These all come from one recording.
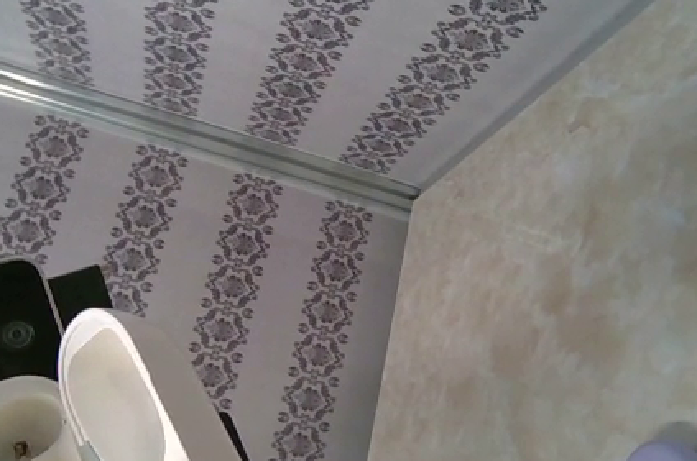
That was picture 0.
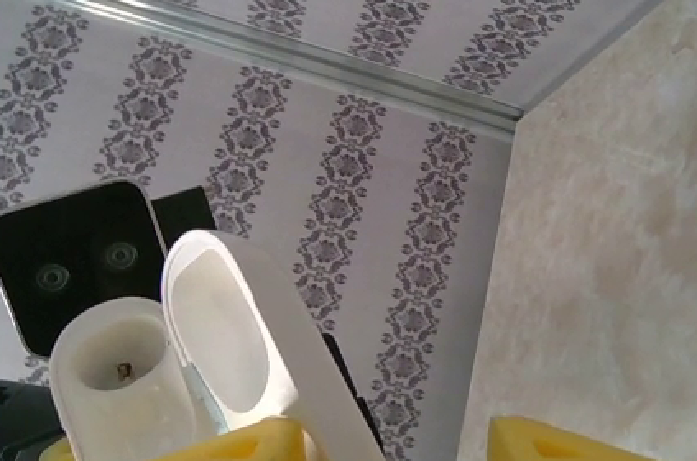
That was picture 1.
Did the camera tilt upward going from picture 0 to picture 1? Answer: no
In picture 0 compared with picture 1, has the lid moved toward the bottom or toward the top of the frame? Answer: toward the bottom
